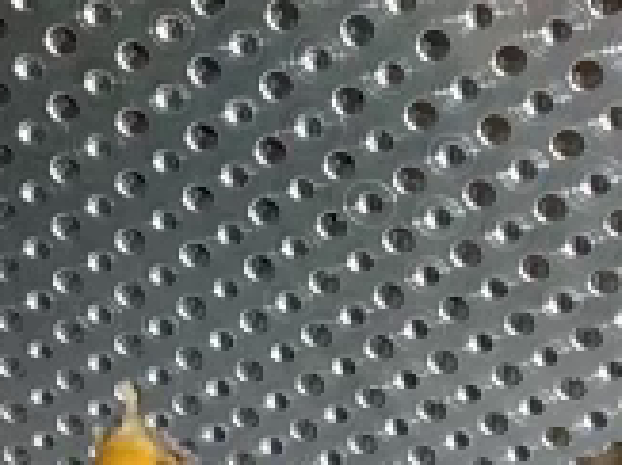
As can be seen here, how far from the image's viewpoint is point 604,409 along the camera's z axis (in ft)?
1.137

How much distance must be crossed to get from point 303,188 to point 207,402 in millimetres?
88

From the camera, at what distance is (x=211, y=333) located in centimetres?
36.4

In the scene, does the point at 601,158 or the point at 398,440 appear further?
the point at 398,440

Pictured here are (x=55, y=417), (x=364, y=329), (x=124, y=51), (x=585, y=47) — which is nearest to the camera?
(x=585, y=47)

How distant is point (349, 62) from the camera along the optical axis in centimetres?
30.7

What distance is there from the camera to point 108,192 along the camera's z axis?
0.344 meters

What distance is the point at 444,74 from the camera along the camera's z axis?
0.994 ft

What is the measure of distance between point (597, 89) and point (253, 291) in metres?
0.120

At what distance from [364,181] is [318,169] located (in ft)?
0.044

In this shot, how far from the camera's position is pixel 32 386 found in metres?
0.391

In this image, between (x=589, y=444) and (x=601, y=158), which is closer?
(x=601, y=158)

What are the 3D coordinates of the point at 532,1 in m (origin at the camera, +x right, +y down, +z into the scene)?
(0.055, -0.057, 0.289)

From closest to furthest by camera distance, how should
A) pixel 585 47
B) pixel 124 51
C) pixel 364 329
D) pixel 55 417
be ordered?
pixel 585 47 → pixel 124 51 → pixel 364 329 → pixel 55 417

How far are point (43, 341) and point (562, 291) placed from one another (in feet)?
0.553

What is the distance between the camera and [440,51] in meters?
0.303

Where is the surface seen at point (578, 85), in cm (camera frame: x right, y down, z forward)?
(6.9, -3.8, 29.8)

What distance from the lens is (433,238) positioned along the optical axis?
329 millimetres

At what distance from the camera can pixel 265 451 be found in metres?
0.385

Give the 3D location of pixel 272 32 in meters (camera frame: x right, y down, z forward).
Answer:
(-0.010, -0.053, 0.308)

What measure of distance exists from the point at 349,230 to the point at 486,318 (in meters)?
0.049

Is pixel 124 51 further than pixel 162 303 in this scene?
No
